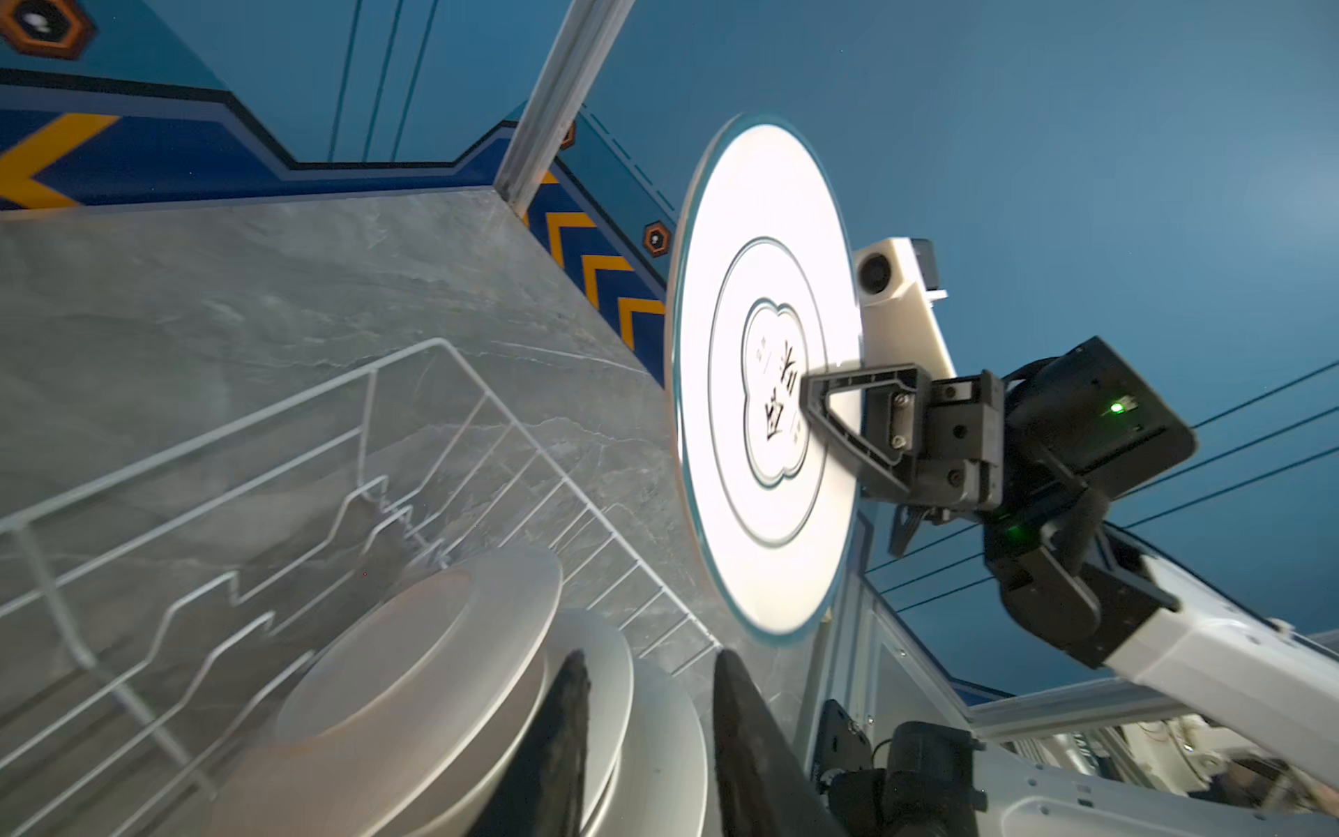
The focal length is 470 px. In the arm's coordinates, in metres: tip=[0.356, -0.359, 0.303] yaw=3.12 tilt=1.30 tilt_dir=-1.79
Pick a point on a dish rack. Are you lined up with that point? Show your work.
Dish rack: at (183, 579)
Spot straight below the gripper: (441, 778)
Gap right in the image ≈ -0.126 m
Gap up in the image ≈ 0.095 m
Image right, in the arm's axes = (cos(yaw), sin(yaw)) = (cos(3.12), sin(3.12)) = (-1.000, 0.022)
Image up, in the arm's axes = (-sin(yaw), cos(yaw)) = (-0.022, -1.000)
Move = gap right × image right + gap up × image up = -0.126 × (-1.000, 0.022) + 0.095 × (-0.022, -1.000) = (0.124, -0.098) m
New position = tip + move = (0.356, -0.359) + (0.124, -0.098) = (0.480, -0.457) m
Distance to move = √(0.124² + (-0.098)²) = 0.158 m
Lined up (within 0.02 m)? 0.158 ≥ 0.02, so no
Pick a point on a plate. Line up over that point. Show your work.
Plate: at (764, 306)
Spot straight below the gripper: (441, 778)
Gap right in the image ≈ 0.039 m
Gap up in the image ≈ 0.128 m
Image right, in the arm's axes = (cos(yaw), sin(yaw)) = (cos(3.12), sin(3.12)) = (-1.000, 0.022)
Image up, in the arm's axes = (-sin(yaw), cos(yaw)) = (-0.022, -1.000)
Move = gap right × image right + gap up × image up = 0.039 × (-1.000, 0.022) + 0.128 × (-0.022, -1.000) = (-0.042, -0.127) m
New position = tip + move = (0.356, -0.359) + (-0.042, -0.127) = (0.314, -0.486) m
Distance to move = √((-0.042)² + (-0.127)²) = 0.134 m
Lined up to begin with (within 0.02 m)? 0.134 ≥ 0.02, so no
